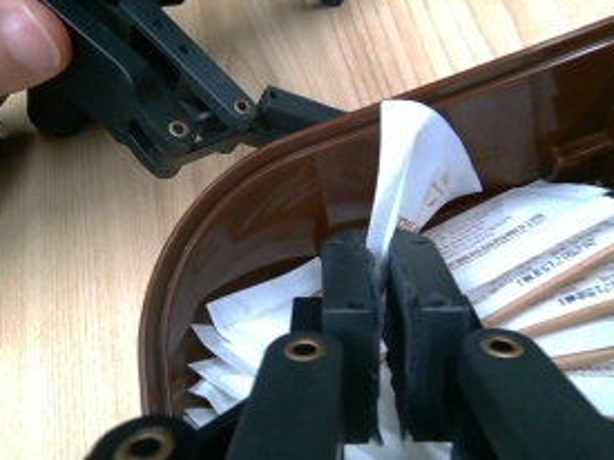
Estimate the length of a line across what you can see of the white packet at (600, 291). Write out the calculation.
Actual size ≈ 1.0 cm
Edges: (594, 271), (607, 313)
Size in pixels = sqrt((607 - 594)^2 + (313 - 271)^2) = 44 px
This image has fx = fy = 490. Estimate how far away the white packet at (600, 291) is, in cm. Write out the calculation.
Depth = focal length * actual size / size in pixels = 490 * 1.0 / 44 = 11.1 cm
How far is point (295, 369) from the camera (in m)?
0.066
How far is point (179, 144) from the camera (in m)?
0.132
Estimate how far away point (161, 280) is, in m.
0.108
